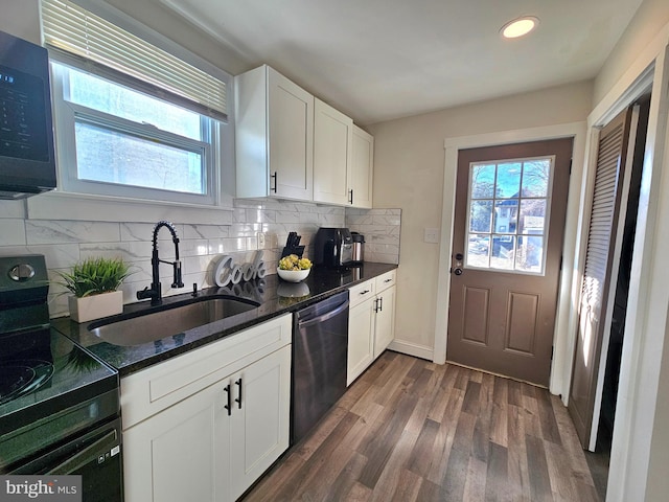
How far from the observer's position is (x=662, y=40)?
3.69 ft

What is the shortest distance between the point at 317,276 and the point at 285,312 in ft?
2.58

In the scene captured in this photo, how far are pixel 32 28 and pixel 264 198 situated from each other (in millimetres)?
1170

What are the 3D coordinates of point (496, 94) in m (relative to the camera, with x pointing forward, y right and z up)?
(2.25, 1.27, 1.23)

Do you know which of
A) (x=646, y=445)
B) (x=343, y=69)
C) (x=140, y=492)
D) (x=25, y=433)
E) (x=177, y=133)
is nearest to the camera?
(x=25, y=433)

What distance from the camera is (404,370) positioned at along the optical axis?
8.39 ft

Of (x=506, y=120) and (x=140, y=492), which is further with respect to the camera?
(x=506, y=120)

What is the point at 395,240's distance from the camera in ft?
9.35

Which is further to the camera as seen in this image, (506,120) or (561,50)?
(506,120)

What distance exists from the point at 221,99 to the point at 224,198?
586 mm

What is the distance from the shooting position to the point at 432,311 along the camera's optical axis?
2.69 meters

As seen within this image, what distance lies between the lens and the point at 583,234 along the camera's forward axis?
1.92 m

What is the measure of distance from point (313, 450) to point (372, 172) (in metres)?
2.40

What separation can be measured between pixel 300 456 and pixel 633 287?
5.95ft

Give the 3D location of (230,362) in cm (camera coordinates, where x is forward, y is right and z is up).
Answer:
(116, -42, -45)

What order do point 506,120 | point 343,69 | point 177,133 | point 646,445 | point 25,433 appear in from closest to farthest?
point 25,433
point 646,445
point 177,133
point 343,69
point 506,120

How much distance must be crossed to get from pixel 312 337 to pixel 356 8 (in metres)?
1.69

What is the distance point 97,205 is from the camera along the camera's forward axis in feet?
4.17

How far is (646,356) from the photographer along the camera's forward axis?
1108mm

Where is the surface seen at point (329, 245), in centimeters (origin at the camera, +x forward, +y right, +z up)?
(256, -4, 5)

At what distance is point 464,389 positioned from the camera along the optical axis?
2277mm

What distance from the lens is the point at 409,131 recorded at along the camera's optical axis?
271cm

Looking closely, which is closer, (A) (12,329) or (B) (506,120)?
(A) (12,329)
